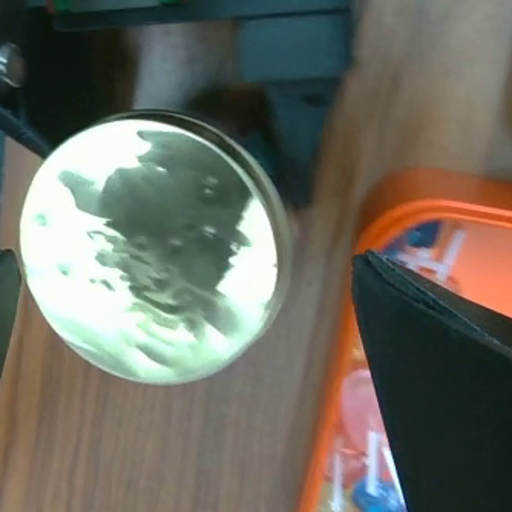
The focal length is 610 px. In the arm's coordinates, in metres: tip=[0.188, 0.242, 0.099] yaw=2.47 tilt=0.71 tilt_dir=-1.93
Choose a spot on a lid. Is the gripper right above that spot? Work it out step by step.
Lid: pixel (154, 246)
Spot straight below the gripper: (205, 234)
Error right in the picture ≈ -0.016 m
Error up in the picture ≈ -0.005 m
Picture right, in the arm's axes = (cos(yaw), sin(yaw)) = (cos(2.47), sin(2.47)) = (-0.783, 0.622)
Picture up, in the arm's axes = (-sin(yaw), cos(yaw)) = (-0.622, -0.783)
Move = error right * picture right + error up * picture up = -0.016 * (-0.783, 0.622) + (-0.005) * (-0.622, -0.783) = (0.016, -0.006) m
New position = tip + move = (0.188, 0.242) + (0.016, -0.006) = (0.204, 0.236) m
Distance to move = sqrt(0.016^2 + (-0.006)^2) = 0.017 m
Lined up (within 0.02 m)? 0.017 < 0.02, so yes
